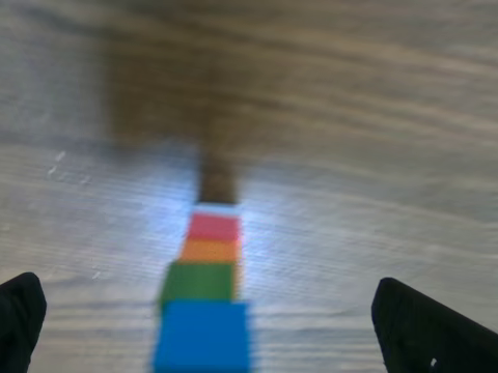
Compute the x-y correction (gripper frame, no approach) needed to point the gripper at the bright blue cube at pixel column 204, row 336. I need it in centimetres. A rough figure will do. Count right and up as positive.
+0, -1

How far does the TCP still need to travel forward to reach the level of the green cube at pixel column 198, row 281, in centimetres? A rough figure will do.
2

